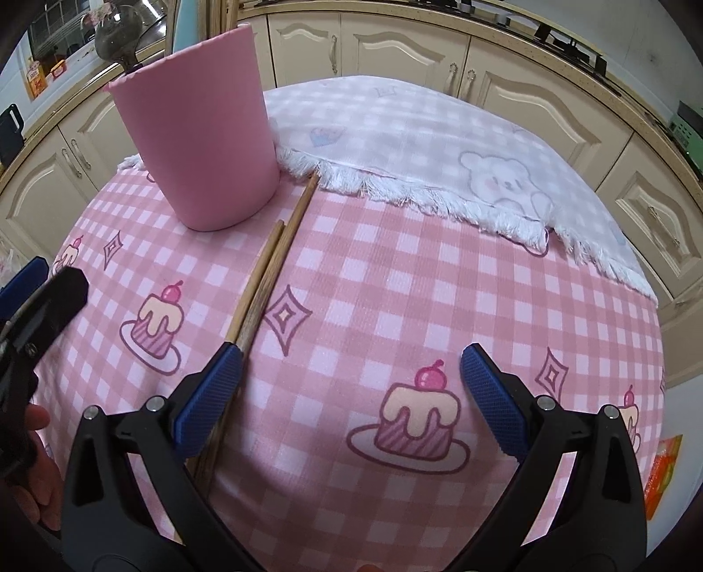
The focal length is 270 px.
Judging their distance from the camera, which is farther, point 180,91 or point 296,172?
point 296,172

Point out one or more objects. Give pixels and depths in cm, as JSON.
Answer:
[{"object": "loose chopsticks", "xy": [270, 273], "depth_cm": 13.6}, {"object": "white towel", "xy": [440, 145], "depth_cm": 19.5}]

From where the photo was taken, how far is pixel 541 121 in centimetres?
42.2

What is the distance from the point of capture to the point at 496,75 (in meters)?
0.421

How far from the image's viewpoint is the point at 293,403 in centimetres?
10.7

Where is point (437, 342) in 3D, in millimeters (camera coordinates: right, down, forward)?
(40, 34, 122)

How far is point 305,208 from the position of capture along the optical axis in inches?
6.29

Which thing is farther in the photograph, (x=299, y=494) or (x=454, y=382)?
(x=454, y=382)

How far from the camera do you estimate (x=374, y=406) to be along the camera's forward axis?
107 millimetres

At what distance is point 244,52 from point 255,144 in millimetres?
54

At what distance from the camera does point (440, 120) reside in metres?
0.217

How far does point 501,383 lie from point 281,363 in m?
0.092

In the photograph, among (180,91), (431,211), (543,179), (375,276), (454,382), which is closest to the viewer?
(180,91)

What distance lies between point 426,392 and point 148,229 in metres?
0.206

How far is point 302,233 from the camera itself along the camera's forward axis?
151 mm

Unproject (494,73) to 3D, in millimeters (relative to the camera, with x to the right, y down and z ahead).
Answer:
(312, -436, 421)

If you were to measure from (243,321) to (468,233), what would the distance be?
0.135 metres

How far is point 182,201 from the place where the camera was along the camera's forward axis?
0.428ft
